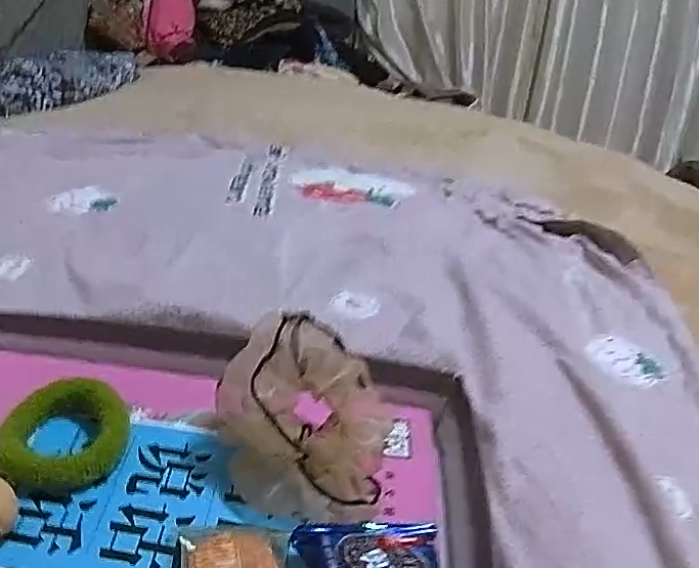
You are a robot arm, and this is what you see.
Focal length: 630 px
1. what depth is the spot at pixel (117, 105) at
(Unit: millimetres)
1092 millimetres
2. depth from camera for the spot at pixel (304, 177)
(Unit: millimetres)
736 millimetres
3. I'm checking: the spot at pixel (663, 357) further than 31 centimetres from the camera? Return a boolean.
true
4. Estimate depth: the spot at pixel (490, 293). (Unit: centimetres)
52.7 centimetres
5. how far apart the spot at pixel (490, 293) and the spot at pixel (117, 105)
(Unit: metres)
0.853 metres
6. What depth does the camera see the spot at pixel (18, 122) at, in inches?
38.5 inches
